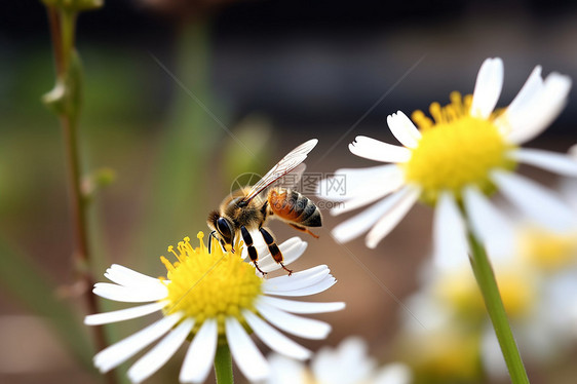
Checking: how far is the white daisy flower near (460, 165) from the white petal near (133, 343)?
30 mm
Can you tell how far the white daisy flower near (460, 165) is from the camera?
86 mm
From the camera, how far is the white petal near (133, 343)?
85 mm
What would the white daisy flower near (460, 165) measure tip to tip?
22 mm
